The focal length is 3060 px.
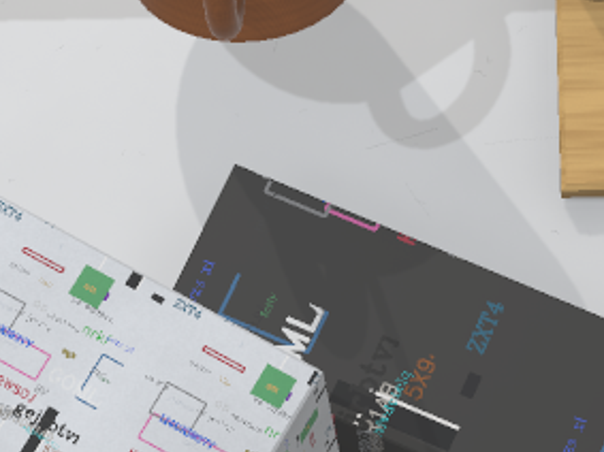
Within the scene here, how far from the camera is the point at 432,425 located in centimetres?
97.2

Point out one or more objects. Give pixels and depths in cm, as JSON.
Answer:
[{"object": "box", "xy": [523, 404], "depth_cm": 97.2}]

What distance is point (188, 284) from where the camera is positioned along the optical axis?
99.1cm

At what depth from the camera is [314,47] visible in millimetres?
1088

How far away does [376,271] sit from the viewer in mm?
989

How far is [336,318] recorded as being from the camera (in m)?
0.984
